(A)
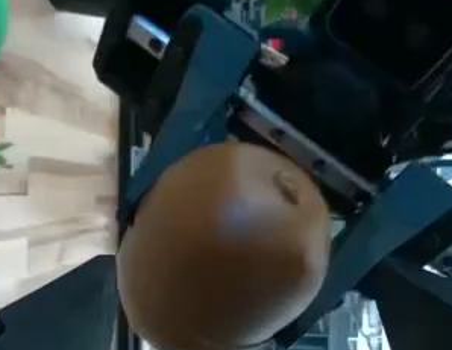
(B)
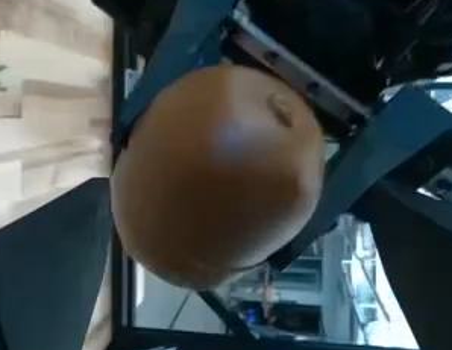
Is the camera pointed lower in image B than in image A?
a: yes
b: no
a

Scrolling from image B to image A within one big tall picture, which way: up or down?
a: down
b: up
b

